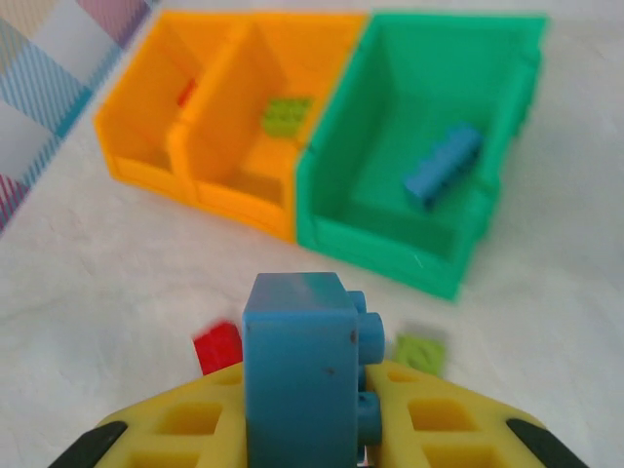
(1) Distance of pixel 306,410 from the lens, in metres? Digits only.
Solution: 0.066
(2) Distance of pixel 580,281 from the lens, in metres? Digits only.
Solution: 0.242
(3) By what amount is pixel 116,168 deeper than pixel 219,358, in metres? Digits only.
Solution: 0.100
(4) Is pixel 285,30 more in the foreground than pixel 599,360? True or false?
Solution: False
